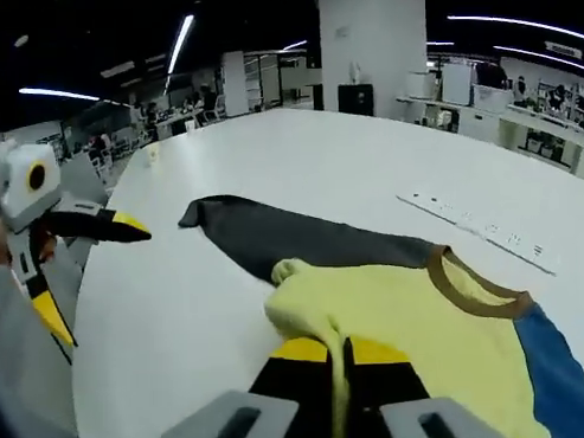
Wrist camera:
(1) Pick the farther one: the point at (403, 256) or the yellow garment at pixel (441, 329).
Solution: The point at (403, 256).
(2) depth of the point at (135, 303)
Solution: The depth is 27.7 cm.
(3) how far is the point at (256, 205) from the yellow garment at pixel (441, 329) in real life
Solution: approx 35.5 cm
